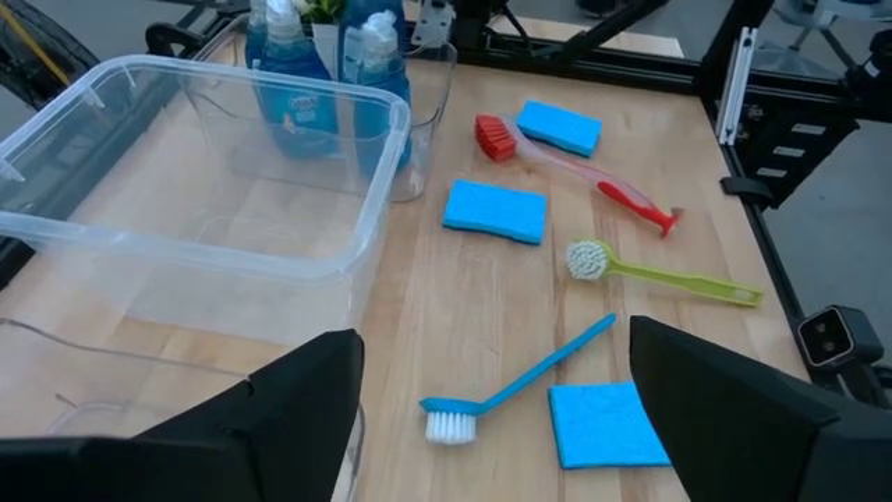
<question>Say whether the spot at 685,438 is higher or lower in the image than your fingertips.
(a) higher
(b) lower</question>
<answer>(b) lower</answer>
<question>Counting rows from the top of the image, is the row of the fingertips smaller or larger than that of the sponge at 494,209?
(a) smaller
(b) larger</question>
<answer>(b) larger</answer>
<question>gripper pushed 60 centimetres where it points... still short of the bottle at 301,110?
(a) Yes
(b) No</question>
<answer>(b) No</answer>
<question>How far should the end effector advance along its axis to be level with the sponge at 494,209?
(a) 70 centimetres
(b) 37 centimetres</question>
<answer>(b) 37 centimetres</answer>
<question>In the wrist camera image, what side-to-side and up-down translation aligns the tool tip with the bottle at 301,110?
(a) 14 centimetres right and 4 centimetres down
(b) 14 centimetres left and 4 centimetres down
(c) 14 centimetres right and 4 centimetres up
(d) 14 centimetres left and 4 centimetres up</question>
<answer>(d) 14 centimetres left and 4 centimetres up</answer>
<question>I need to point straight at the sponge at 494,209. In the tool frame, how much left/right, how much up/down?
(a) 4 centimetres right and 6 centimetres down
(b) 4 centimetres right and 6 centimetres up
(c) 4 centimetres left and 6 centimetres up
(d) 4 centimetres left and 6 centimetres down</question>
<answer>(a) 4 centimetres right and 6 centimetres down</answer>
